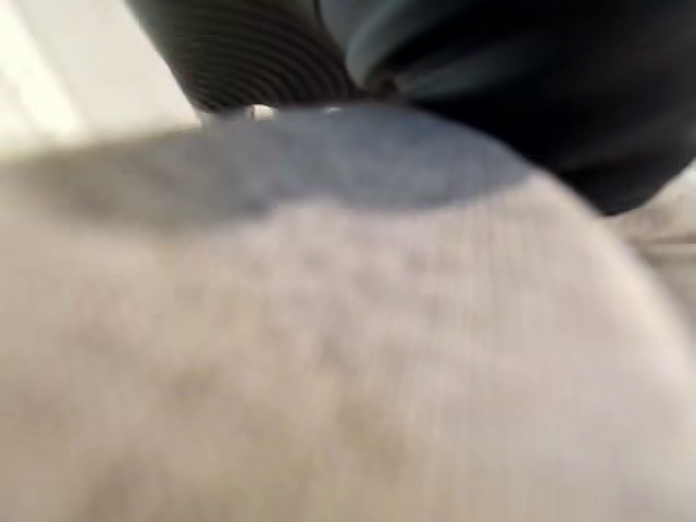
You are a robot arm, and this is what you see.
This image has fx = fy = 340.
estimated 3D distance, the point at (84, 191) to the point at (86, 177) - 0.006 meters
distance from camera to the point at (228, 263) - 0.062 meters
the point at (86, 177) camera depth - 0.072 meters
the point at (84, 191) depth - 0.068 meters
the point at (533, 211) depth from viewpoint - 0.070 meters
